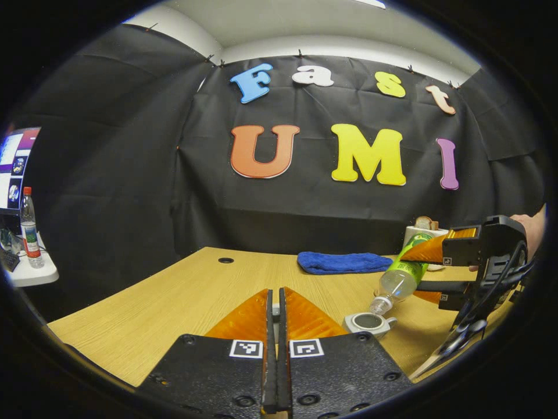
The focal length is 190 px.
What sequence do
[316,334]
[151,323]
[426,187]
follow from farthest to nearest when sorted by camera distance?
[426,187]
[151,323]
[316,334]

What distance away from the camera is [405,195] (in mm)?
672

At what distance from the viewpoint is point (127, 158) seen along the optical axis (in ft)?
1.685

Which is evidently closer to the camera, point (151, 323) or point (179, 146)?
point (151, 323)

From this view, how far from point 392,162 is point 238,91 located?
903 millimetres

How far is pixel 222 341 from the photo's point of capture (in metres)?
0.063

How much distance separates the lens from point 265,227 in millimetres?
734

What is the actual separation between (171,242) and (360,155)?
950 mm

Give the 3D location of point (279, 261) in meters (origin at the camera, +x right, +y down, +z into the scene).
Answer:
(0.004, 0.204, 0.626)

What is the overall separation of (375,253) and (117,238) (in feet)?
3.402

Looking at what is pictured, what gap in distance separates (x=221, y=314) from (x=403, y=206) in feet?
2.582

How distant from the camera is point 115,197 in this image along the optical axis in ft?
1.584

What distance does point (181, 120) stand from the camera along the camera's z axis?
0.759 metres

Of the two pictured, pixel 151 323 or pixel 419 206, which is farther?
pixel 419 206

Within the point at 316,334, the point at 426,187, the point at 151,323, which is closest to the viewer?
the point at 316,334

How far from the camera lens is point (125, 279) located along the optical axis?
0.494 metres

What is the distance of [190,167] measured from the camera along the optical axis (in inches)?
30.34

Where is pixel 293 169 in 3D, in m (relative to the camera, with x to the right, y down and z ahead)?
(0.062, -0.187, 0.749)

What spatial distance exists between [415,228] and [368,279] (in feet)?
1.100

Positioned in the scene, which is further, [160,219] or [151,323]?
[160,219]

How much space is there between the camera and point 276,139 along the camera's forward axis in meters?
0.777

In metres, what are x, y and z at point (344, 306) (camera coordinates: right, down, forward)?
(0.137, 0.226, 0.317)

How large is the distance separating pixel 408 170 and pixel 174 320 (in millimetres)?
968
